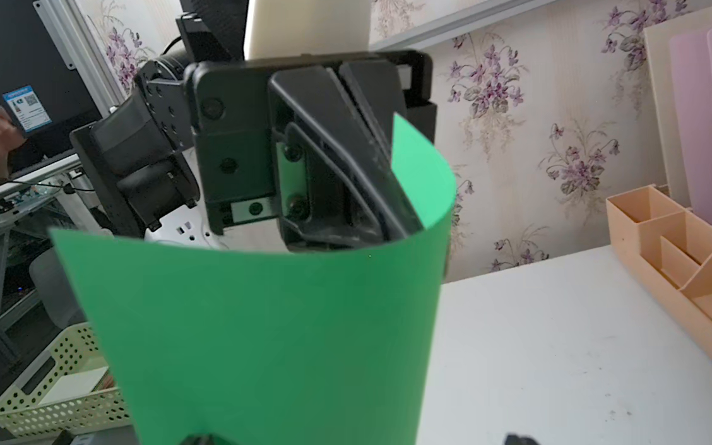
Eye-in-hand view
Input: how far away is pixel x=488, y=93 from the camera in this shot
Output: roughly 0.675 m
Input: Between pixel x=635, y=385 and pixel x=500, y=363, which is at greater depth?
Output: pixel x=500, y=363
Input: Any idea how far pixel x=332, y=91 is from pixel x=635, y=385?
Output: roughly 0.519 m
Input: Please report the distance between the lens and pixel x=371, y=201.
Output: roughly 0.115 m
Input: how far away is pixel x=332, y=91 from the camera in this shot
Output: roughly 0.136 m
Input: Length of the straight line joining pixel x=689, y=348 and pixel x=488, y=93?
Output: roughly 0.410 m
